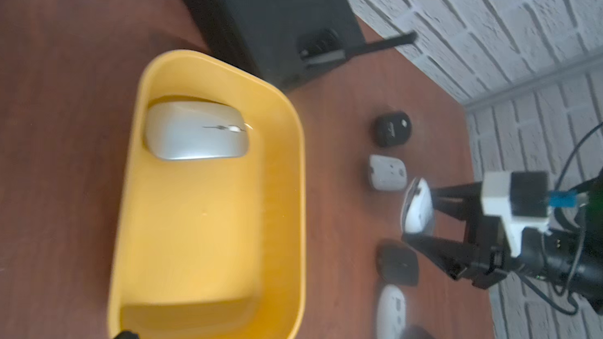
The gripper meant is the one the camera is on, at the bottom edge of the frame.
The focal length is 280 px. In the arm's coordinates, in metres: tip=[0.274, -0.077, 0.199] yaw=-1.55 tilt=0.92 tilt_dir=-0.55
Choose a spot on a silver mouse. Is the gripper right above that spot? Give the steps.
Silver mouse: at (197, 130)
Going straight down, the gripper lands at: (150, 290)
Error right in the picture ≈ 0.021 m
Error up in the picture ≈ 0.138 m
Picture right, in the arm's axes = (cos(yaw), sin(yaw)) = (cos(-1.55), sin(-1.55)) = (0.021, -1.000)
Picture up, in the arm's axes = (-sin(yaw), cos(yaw)) = (1.000, 0.021)
Move = error right × picture right + error up × picture up = 0.021 × (0.021, -1.000) + 0.138 × (1.000, 0.021) = (0.138, -0.018) m
New position = tip + move = (0.274, -0.077) + (0.138, -0.018) = (0.412, -0.095) m
Length of the move = √(0.138² + (-0.018)²) = 0.139 m
Lined up (within 0.02 m)? 0.139 ≥ 0.02, so no
